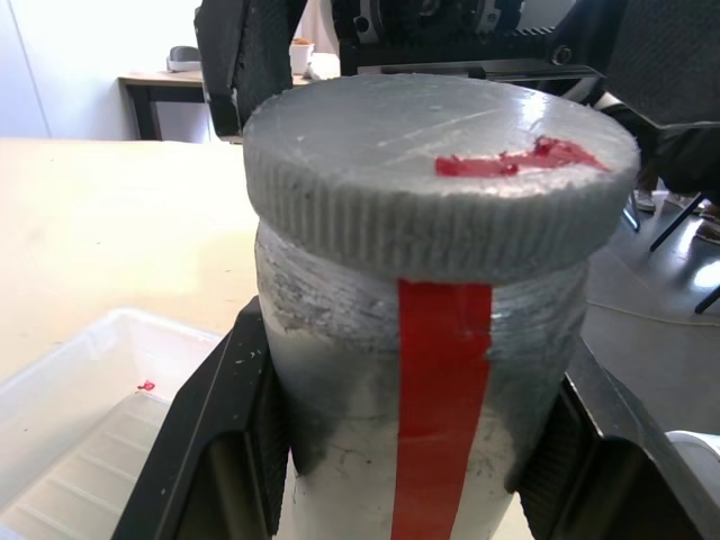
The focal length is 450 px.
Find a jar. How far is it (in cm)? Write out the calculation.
Position in the image: (388, 395)
Opposite edges: (261, 307), (585, 307)
Apparent span = 585 - 261 = 324 px
True span ~ 4.4 cm
Depth = focal length * true span / apparent span = 450 * 4.4 / 324 = 6.1 cm
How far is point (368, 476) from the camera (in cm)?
6.3
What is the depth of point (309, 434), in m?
0.066
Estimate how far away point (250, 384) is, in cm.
6.2
